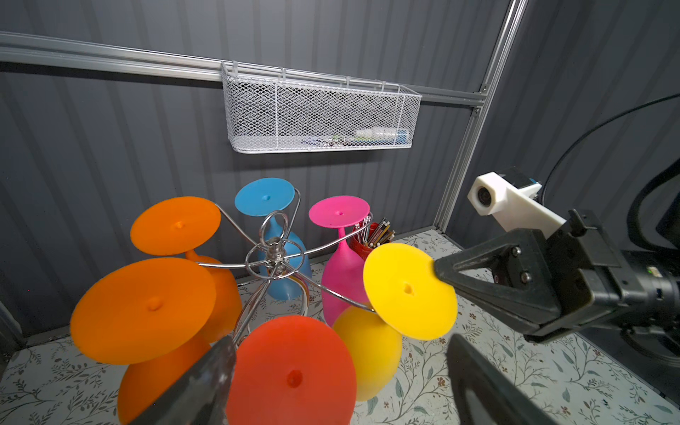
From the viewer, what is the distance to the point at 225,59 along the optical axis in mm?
426

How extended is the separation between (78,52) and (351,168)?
53.1cm

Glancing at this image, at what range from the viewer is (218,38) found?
0.409m

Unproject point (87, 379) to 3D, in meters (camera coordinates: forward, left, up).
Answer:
(0.410, 0.436, -0.268)

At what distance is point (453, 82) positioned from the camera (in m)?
0.707

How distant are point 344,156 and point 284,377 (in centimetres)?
55.7

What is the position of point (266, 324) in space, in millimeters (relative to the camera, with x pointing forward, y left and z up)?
(166, 51, -72)

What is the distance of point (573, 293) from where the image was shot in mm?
152

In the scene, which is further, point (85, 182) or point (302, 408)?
point (85, 182)

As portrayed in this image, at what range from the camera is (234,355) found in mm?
95

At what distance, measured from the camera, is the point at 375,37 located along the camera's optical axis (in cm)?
53.4

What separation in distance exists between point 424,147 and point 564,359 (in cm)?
60.9

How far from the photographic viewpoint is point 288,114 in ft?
1.288

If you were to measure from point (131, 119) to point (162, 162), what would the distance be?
0.078m

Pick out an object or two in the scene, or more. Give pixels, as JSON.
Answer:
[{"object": "wine glass rack", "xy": [274, 253]}]

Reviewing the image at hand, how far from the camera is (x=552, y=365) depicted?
1.727 ft

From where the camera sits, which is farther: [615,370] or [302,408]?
[615,370]

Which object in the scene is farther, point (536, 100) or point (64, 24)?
point (536, 100)
